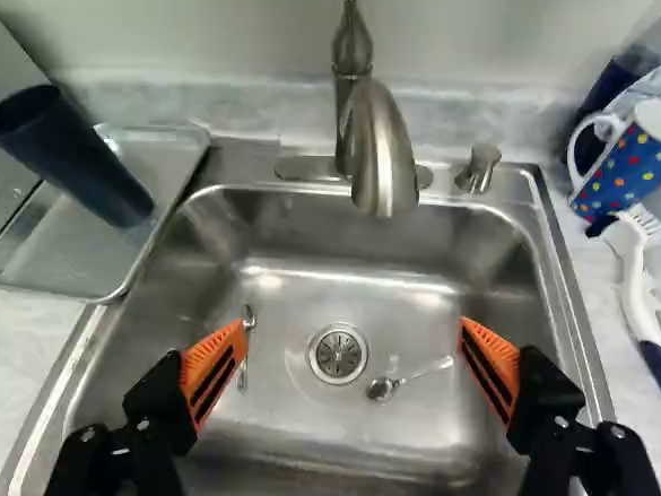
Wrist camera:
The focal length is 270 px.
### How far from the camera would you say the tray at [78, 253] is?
Measured from the camera, the tray at [78, 253] is 0.40 metres away.

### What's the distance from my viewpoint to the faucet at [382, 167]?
The z-distance from the camera to the faucet at [382, 167] is 0.19 metres.

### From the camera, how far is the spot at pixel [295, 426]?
Relative to the camera, the spot at pixel [295, 426] sits at a depth of 0.45 metres.

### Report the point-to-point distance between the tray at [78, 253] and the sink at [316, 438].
Measured in 3D, the distance from the tray at [78, 253] to the sink at [316, 438] is 0.46 metres.

